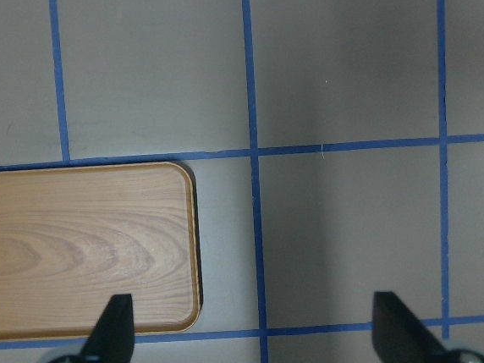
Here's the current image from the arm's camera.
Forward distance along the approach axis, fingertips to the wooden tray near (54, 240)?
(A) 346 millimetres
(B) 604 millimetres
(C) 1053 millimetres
(A)
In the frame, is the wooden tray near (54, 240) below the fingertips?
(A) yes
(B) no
(B)
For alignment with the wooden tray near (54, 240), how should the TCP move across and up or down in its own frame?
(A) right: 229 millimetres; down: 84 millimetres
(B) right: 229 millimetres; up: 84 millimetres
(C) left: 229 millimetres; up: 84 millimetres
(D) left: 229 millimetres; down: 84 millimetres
(D)
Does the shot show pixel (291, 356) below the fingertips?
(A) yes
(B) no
(A)
